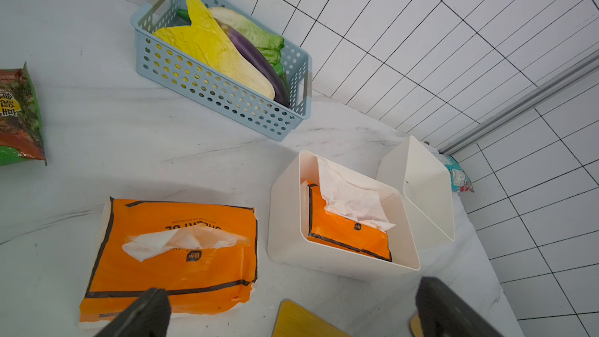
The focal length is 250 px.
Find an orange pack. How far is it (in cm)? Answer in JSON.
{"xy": [208, 279], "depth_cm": 22.9}
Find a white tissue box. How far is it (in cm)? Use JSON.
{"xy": [289, 248], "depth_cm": 31.1}
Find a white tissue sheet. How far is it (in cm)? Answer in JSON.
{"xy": [198, 235], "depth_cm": 23.6}
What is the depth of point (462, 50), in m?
0.617
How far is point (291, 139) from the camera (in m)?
0.503
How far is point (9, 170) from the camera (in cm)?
25.4
